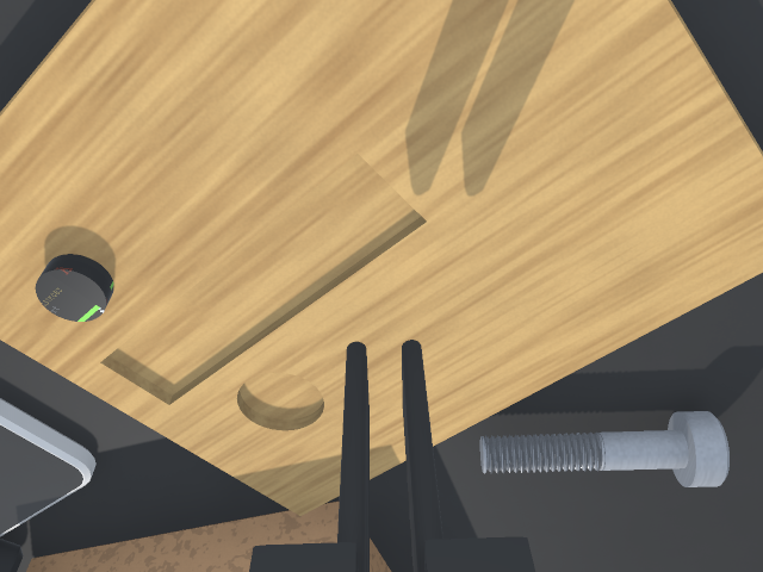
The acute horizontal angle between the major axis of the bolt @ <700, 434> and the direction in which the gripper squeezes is 2 deg.
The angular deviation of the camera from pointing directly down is 39 deg.
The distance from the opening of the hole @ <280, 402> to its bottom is 0.4 centimeters.
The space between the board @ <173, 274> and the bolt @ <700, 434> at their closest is 0.9 centimeters.
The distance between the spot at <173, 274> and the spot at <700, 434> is 15.7 centimeters.
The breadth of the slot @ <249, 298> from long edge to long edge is 2.4 centimeters.
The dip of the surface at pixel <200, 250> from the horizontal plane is 0 deg.
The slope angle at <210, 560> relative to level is 90 deg.
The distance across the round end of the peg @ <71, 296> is 1.7 centimeters.
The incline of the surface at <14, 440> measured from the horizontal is 2 deg.
